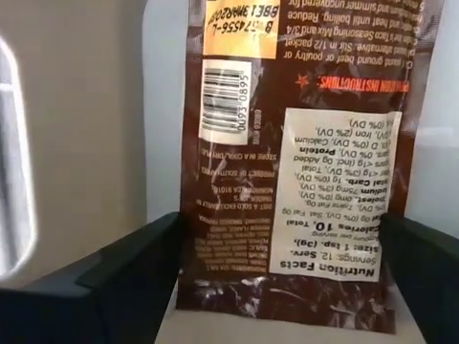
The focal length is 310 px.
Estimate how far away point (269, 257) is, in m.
0.103
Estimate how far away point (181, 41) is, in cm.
10.5
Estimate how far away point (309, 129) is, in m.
0.092
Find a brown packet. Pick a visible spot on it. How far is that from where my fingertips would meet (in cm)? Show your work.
Where the fingertips would meet: at (285, 229), depth ≈ 11.0 cm
Brown packet: at (308, 67), depth ≈ 8.8 cm
Ahead = object depth − fingertip depth = 8.8 − 11.0 = -2.2 cm
Right of the fingertips ≈ 0.4 cm
Down from the fingertips ≈ -5.0 cm
Distance = √(ahead² + right² + down²) = √((-2.2)² + 0.4² + (-5.0)²) = 5.5 cm
